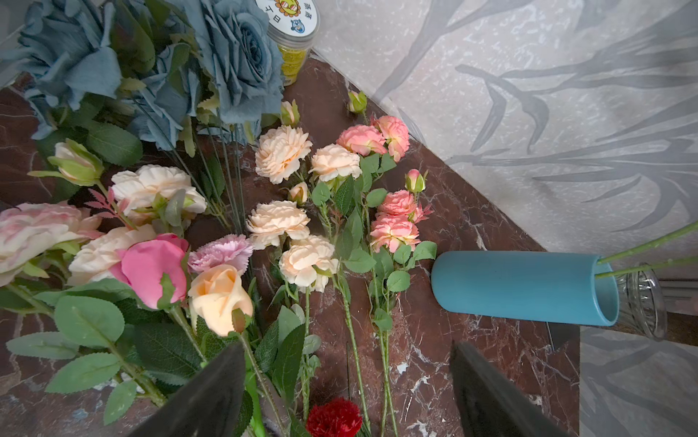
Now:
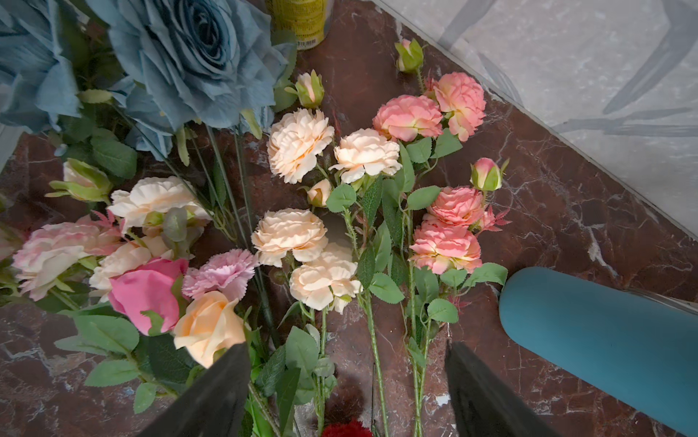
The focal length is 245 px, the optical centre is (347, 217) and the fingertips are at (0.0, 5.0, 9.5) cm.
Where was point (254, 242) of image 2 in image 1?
[251, 227]
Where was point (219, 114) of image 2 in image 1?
[248, 110]
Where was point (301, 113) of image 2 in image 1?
[288, 127]
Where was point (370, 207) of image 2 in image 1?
[343, 200]
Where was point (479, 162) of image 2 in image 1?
[410, 172]
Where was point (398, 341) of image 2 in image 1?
[364, 319]
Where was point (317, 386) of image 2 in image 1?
[303, 366]
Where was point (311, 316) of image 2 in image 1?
[296, 297]
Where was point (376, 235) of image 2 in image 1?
[347, 222]
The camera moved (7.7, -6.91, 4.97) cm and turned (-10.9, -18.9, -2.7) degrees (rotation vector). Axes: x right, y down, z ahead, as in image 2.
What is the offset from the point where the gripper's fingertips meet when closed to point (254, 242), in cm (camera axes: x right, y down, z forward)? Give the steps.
Same point in image 1: (251, 227)
Lens distortion: small
Without the rotation = (251, 227) rotated by (10.9, 18.9, 2.7) degrees = (337, 178)
Disparity in x = 337 − 254 = 83 px
Pixels from centre = 337 − 347 = -10 px
Depth = (focal length × move right − pixels from centre × move ahead) ÷ disparity = (245 × 7.7 − (-10) × 4.97) ÷ 83 = (1886.5 − (-49.7)) ÷ 83 = 1936.2 ÷ 83 = 23.3 cm
Right of the camera = (x − centre x) × depth ÷ focal length = (254 − 347) × 23.3 ÷ 245 = -8.8 cm
Down from the camera = (y − centre y) × depth ÷ focal length = (242 − 217) × 23.3 ÷ 245 = 2.4 cm
Offset = (right, down, depth) − fingertips = (-8.8, 2.4, 23.3) − (0.0, 5.0, 9.5) = (-8.8, -2.6, 13.8) cm
Between the fingers? no
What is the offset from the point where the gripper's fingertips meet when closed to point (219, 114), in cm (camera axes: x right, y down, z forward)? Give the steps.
Same point in image 1: (248, 110)
Lens distortion: small
Without the rotation = (248, 110) rotated by (10.9, 18.9, 2.7) degrees = (335, 56)
Disparity in x = 335 − 219 = 116 px
Pixels from centre = 335 − 347 = -12 px
Depth = (focal length × move right − pixels from centre × move ahead) ÷ disparity = (245 × 7.7 − (-12) × 4.97) ÷ 116 = (1886.5 − (-59.64)) ÷ 116 = 1946.14 ÷ 116 = 16.8 cm
Right of the camera ≈ -8.8 cm
Down from the camera ≈ -6.6 cm
Offset = (right, down, depth) − fingertips = (-8.8, -6.6, 16.8) − (0.0, 5.0, 9.5) = (-8.8, -11.6, 7.3) cm
Between the fingers? no
